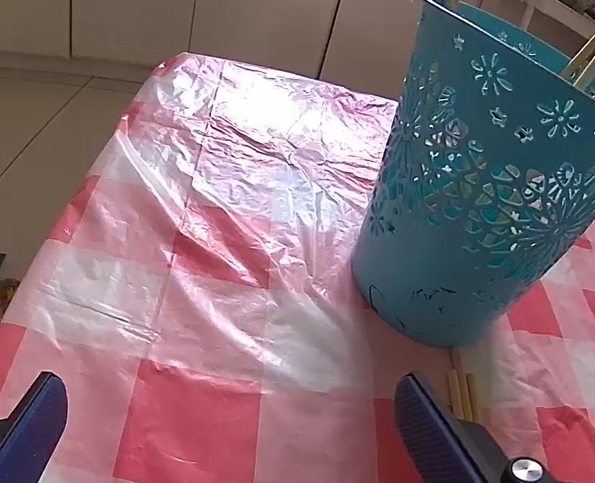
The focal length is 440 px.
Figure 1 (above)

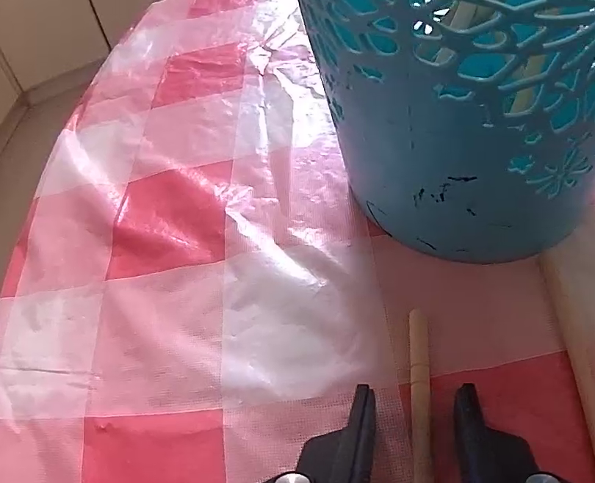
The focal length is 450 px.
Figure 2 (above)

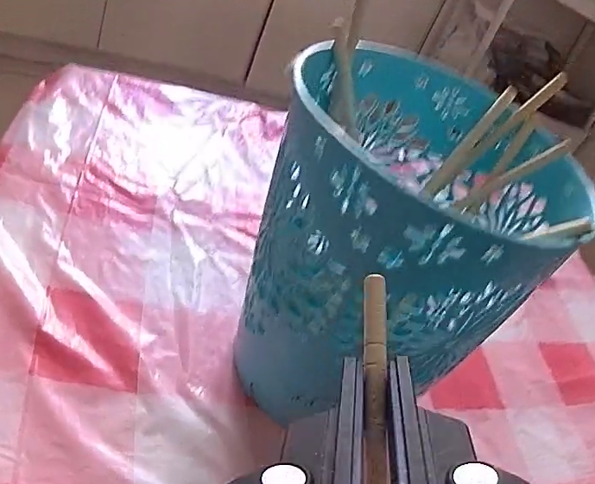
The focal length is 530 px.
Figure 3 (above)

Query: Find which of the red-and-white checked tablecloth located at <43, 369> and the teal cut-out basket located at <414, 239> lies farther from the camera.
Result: the red-and-white checked tablecloth
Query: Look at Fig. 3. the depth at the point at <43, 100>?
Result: 370 millimetres
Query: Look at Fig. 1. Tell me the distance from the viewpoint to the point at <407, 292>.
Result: 220 millimetres
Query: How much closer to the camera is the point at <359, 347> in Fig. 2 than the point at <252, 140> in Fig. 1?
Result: 194 millimetres
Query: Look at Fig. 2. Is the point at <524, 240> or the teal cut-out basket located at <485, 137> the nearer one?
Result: the teal cut-out basket located at <485, 137>
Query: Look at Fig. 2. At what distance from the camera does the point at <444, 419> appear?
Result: 116 millimetres
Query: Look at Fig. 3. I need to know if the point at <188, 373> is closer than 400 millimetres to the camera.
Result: yep
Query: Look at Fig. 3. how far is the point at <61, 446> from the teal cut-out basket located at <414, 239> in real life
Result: 174 millimetres
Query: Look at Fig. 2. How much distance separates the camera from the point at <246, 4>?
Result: 306 millimetres
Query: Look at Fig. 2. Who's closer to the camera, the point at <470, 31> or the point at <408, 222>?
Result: the point at <470, 31>
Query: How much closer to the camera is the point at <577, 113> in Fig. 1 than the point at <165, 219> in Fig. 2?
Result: 58 millimetres
